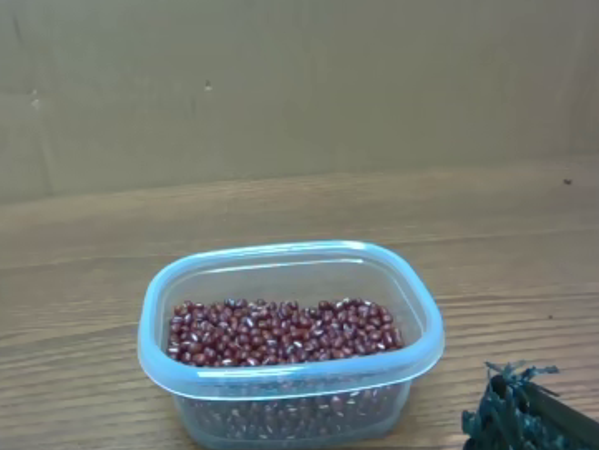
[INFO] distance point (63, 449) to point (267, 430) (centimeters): 12.0
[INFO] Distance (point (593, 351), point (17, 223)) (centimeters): 52.0
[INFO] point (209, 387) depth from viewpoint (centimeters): 25.8
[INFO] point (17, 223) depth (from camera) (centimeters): 53.9
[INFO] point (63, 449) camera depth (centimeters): 29.7
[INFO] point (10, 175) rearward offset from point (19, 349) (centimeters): 21.5
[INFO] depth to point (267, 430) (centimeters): 28.7
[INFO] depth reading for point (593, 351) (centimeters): 38.0
